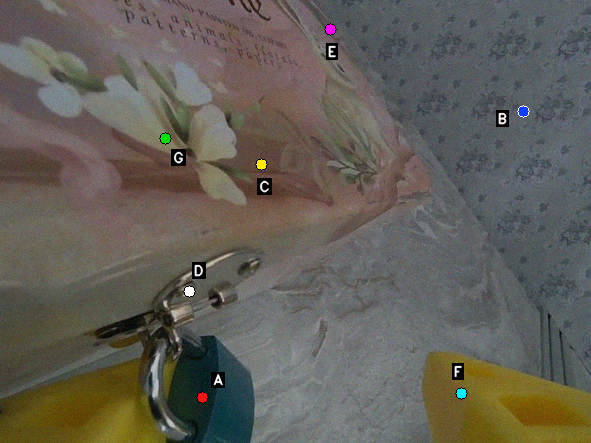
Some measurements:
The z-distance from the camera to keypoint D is 6.9 centimetres.
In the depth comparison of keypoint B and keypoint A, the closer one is keypoint A.
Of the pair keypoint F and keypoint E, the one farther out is keypoint E.
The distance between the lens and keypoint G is 6.2 centimetres.
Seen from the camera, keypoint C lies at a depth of 7.7 centimetres.
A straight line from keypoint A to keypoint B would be 64.0 centimetres long.
